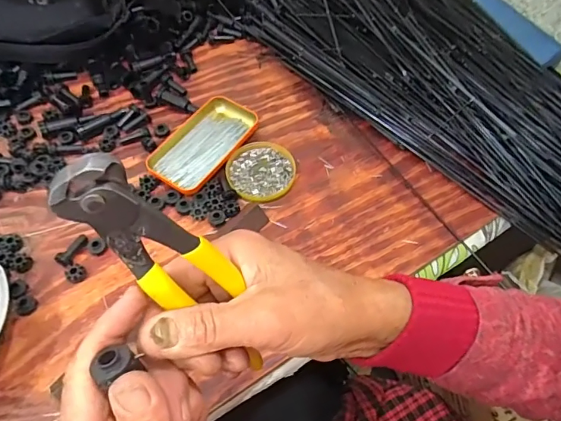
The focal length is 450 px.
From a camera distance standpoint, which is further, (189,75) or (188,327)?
(189,75)

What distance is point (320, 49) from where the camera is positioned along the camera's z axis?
25.18 inches

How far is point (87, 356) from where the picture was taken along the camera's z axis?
0.214 m

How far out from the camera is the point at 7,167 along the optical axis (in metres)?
0.565

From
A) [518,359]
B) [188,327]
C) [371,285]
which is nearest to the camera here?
[188,327]

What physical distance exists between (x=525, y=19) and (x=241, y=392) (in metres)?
0.651

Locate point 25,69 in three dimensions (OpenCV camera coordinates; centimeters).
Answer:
(-35.4, -19.7, 65.0)

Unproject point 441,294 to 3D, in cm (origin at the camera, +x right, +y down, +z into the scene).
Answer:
(9.7, 5.0, 26.2)

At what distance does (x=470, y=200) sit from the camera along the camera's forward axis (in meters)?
0.537

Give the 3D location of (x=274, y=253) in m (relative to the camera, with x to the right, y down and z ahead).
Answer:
(-0.003, 0.023, 0.241)

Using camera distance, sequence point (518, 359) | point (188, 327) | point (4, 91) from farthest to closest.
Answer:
point (4, 91)
point (518, 359)
point (188, 327)

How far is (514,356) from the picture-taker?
27.5 centimetres

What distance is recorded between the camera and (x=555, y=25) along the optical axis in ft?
2.057

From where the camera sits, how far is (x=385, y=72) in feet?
1.997

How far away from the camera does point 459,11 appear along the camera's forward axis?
65.2cm

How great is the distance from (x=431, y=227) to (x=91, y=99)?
48.8cm

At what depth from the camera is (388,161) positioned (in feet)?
1.871

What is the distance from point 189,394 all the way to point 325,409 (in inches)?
13.30

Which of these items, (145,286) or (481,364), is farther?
(481,364)

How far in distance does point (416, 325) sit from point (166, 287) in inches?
5.45

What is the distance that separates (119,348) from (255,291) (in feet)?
0.222

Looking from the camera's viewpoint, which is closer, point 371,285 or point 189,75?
point 371,285
